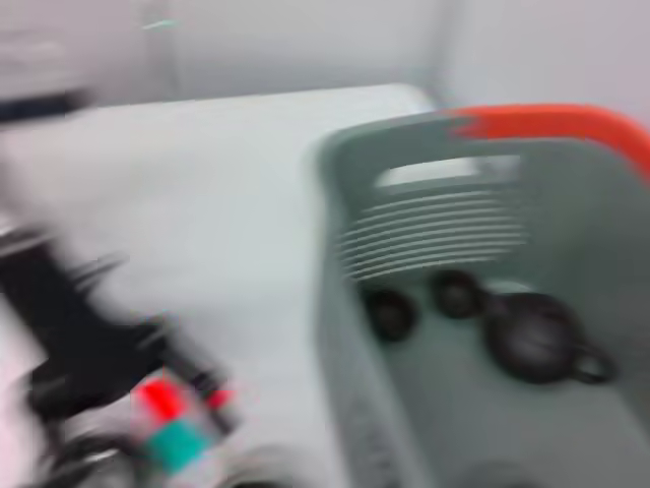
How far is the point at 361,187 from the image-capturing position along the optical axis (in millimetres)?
448

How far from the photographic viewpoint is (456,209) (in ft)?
1.65

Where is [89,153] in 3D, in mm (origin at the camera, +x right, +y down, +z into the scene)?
(-247, -95, 634)

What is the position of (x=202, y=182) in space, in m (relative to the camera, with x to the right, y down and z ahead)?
(-0.132, -0.064, 0.628)

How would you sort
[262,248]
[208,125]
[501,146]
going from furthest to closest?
[208,125]
[262,248]
[501,146]

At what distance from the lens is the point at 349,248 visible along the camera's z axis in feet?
1.62

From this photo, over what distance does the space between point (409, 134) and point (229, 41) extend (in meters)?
0.38

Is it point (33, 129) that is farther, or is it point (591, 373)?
point (33, 129)

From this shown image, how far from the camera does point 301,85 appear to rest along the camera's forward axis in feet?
2.63

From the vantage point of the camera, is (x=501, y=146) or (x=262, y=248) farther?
(x=262, y=248)

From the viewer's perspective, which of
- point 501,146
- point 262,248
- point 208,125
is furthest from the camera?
point 208,125

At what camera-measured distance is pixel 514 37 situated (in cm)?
60.7

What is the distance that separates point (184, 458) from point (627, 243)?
35.7 centimetres

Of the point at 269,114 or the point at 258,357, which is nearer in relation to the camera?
the point at 258,357

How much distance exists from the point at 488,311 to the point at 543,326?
0.148 ft

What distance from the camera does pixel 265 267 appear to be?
568 millimetres

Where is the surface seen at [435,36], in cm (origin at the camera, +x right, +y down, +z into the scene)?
(12.8, -26.0, 76.7)

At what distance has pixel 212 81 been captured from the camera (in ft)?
2.51

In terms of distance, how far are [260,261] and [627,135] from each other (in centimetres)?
32.0

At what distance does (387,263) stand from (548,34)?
262 millimetres

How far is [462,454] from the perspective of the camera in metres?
0.47

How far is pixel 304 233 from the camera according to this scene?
1.976 feet

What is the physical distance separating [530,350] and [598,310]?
6.2cm
